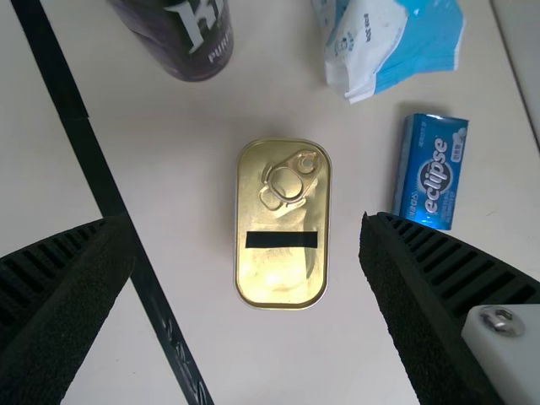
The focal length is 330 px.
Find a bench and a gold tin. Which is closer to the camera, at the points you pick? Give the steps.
Bench: at (190, 253), depth ≈ 24.3 cm
Gold tin: at (282, 218), depth ≈ 18.5 cm
Comparison: 18.5 < 24.3
Answer: gold tin
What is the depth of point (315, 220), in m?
0.185
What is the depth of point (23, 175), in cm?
23.6
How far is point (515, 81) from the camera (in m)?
0.243
